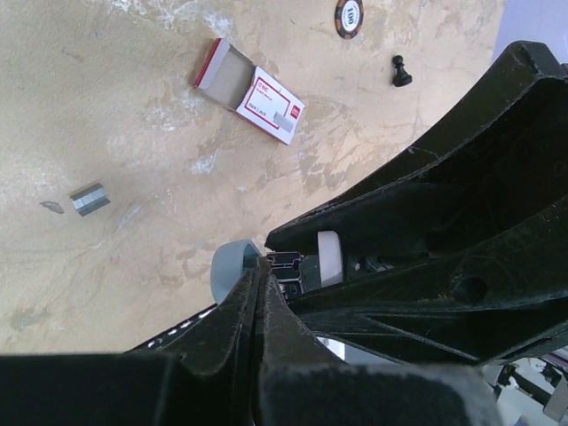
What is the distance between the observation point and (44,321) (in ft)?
0.836

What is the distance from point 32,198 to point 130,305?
11.4 centimetres

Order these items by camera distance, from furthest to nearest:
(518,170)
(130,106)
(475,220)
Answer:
(130,106) > (475,220) > (518,170)

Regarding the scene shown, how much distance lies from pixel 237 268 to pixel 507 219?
101 mm

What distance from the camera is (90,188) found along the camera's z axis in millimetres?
245

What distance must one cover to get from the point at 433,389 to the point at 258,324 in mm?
64

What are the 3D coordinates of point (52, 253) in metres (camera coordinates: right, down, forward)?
(-0.150, 0.026, 0.243)

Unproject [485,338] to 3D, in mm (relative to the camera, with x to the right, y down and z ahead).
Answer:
(70, 43, 131)

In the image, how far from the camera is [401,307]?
0.121m

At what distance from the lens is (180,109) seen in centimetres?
27.2

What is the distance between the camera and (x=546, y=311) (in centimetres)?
10.7

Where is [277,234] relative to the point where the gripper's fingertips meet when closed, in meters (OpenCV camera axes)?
(0.006, -0.016, 0.022)

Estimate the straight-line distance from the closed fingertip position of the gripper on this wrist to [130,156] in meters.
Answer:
0.158

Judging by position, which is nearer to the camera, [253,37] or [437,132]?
[437,132]

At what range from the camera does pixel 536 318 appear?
111 millimetres

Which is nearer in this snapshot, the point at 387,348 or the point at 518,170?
the point at 518,170

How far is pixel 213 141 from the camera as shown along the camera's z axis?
30.1 cm

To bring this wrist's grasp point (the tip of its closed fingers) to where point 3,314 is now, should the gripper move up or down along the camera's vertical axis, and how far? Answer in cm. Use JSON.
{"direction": "down", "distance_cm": 3.8}

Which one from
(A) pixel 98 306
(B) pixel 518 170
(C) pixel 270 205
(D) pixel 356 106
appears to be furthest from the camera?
(D) pixel 356 106

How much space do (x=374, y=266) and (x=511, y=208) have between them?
0.067 metres

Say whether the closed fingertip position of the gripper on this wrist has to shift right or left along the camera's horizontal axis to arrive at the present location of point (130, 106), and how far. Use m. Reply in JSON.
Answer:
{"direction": "left", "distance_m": 0.090}

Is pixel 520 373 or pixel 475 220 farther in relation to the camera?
pixel 520 373

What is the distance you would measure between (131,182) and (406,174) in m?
0.196

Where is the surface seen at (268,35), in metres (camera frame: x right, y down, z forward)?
(-0.013, -0.141, 0.303)

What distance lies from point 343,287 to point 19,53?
203 mm

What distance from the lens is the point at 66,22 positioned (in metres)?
0.207

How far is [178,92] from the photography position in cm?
26.7
